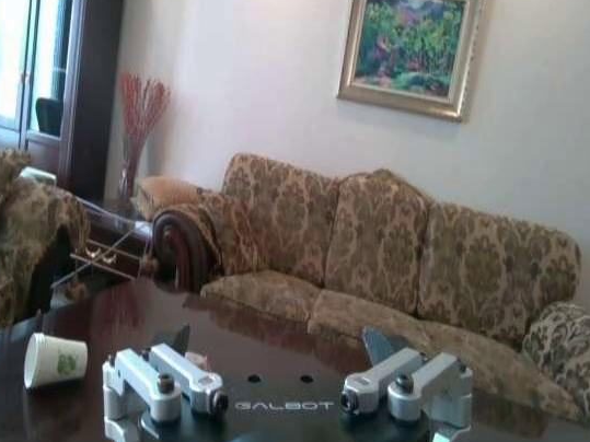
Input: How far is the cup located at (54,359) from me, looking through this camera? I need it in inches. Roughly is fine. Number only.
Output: 26
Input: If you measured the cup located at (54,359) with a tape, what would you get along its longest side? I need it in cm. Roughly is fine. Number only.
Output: 11
